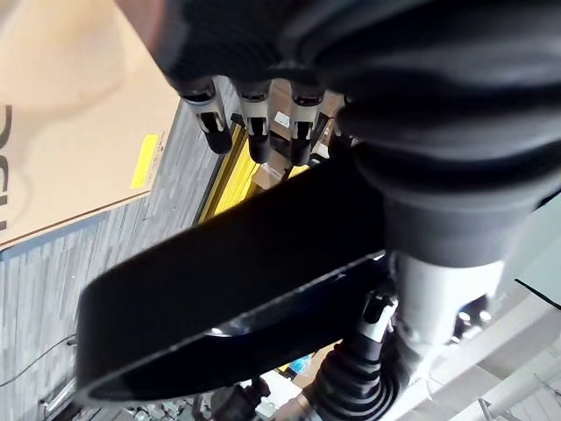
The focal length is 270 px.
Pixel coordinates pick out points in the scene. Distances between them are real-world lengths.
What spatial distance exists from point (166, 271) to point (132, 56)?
1.191 ft

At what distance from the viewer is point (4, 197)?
0.959 feet

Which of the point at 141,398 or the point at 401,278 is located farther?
the point at 141,398

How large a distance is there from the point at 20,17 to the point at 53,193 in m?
0.200

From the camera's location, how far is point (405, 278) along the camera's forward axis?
88 mm

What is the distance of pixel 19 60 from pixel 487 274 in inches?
14.54

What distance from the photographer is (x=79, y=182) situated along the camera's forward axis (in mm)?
377

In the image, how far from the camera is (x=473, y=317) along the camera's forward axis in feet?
0.328

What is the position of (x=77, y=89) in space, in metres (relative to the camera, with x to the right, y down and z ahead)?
(-0.233, -0.152, 0.303)

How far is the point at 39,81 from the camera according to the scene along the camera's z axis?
0.262 meters

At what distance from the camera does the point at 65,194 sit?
36.6 cm

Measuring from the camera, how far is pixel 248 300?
99mm

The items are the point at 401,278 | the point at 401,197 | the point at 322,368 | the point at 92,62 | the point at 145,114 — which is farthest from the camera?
the point at 145,114

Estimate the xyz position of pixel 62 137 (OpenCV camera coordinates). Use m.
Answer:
(-0.261, -0.104, 0.317)

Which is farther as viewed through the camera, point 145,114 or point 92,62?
point 145,114

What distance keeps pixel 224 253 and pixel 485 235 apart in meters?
0.084

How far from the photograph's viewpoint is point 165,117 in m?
0.473

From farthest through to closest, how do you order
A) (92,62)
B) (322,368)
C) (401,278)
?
(92,62), (322,368), (401,278)

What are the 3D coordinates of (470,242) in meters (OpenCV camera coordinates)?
(0.042, 0.004, 0.063)

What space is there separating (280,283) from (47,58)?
0.330m

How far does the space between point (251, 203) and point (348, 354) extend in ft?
0.466

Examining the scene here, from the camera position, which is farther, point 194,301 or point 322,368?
point 322,368

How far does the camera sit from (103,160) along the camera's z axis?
1.301 ft
